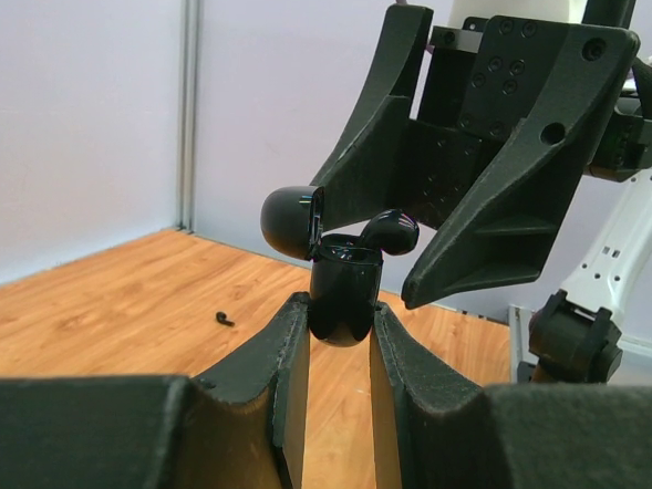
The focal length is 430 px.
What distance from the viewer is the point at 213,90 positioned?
2.996 feet

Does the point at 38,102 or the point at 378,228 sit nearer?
the point at 378,228

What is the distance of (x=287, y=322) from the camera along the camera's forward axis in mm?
115

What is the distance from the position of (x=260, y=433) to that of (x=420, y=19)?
18.9cm

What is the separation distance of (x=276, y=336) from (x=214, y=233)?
0.942 metres

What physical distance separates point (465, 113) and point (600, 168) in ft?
0.465

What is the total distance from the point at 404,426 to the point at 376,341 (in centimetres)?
4.5

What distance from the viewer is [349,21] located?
777 millimetres

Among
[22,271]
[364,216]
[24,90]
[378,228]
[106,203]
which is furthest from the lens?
[106,203]

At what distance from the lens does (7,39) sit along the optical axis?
0.590 meters

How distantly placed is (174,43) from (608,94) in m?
0.888

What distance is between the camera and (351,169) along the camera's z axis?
190 mm

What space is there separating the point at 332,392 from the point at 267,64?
2.113 feet

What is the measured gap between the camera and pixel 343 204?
0.641 feet

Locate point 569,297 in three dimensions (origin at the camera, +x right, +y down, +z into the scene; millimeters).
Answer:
(266, 57, 459)

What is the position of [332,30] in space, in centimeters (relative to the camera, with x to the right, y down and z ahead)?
(1.2, -39.1, 79.2)

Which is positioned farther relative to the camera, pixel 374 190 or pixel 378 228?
pixel 374 190

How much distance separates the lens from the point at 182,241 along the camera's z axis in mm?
878

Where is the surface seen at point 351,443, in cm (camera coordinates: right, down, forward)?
(2.6, 20.2, 43.3)

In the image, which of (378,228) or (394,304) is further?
(394,304)

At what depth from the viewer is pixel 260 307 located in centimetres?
67.3

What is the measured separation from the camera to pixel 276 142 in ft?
2.929

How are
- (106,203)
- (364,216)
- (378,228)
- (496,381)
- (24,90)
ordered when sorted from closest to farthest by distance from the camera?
(378,228)
(364,216)
(496,381)
(24,90)
(106,203)
